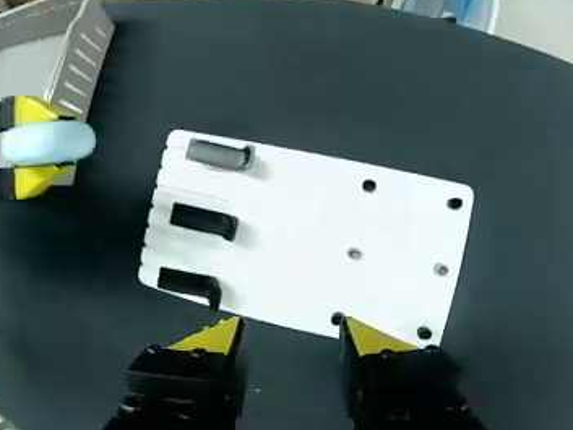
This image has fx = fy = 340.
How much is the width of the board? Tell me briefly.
Best guess: 16.0 cm.
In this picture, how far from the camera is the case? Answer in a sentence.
The depth is 14.5 cm.
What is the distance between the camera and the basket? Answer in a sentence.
The depth is 38.7 cm.
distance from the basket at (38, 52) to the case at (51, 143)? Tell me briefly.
Roughly 40.7 cm in a straight line.
